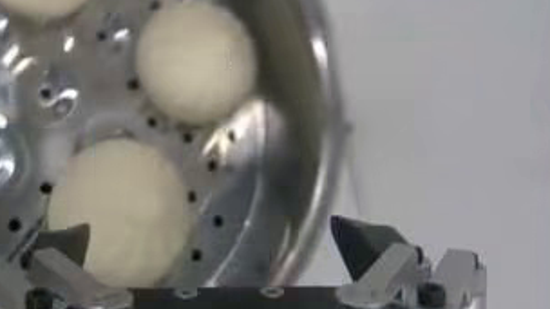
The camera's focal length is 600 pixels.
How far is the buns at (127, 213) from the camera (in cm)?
28.4
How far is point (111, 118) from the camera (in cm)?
34.3
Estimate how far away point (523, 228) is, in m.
0.435
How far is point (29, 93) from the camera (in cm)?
32.8
